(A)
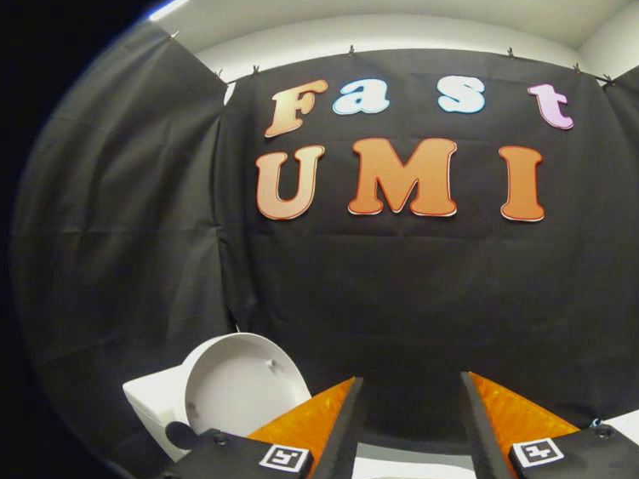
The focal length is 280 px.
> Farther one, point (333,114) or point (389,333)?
Point (333,114).
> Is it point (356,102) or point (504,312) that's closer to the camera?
Point (504,312).
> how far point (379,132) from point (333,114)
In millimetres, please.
277 mm.
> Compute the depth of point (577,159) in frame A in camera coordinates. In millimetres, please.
724 mm.
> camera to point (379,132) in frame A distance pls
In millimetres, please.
1095 mm.
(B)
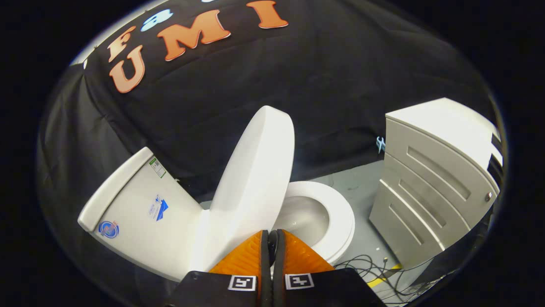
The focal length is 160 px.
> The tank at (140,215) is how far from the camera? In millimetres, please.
276 mm.
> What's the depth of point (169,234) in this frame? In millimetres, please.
331 mm.
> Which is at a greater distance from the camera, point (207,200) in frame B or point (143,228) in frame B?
Point (207,200) in frame B.
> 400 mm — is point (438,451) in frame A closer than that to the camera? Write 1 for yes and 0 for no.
0
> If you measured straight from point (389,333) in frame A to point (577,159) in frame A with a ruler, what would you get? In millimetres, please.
1135 mm.
